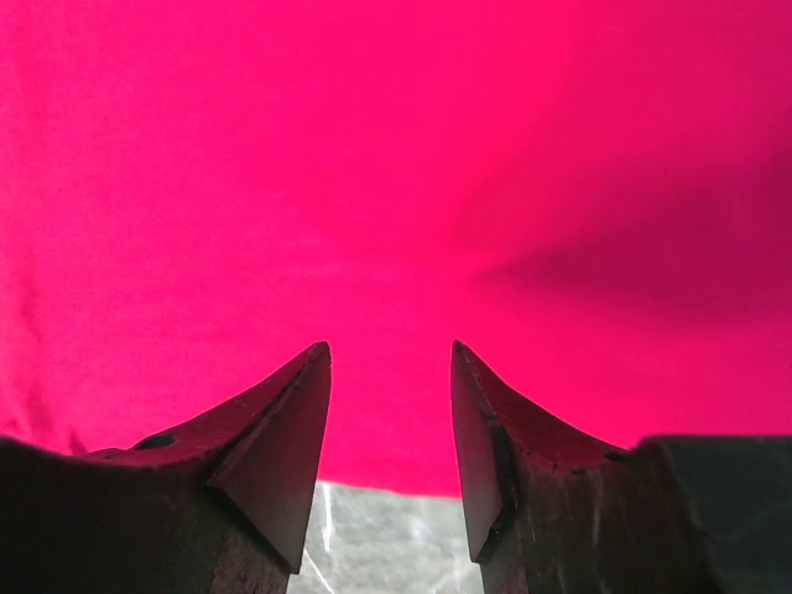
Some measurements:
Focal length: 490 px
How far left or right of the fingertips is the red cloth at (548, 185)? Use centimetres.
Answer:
5.1 cm to the right.
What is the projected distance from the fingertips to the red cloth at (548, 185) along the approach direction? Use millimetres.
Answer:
About 48 mm.
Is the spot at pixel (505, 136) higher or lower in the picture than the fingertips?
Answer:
Higher.
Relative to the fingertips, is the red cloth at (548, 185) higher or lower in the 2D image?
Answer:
Higher.
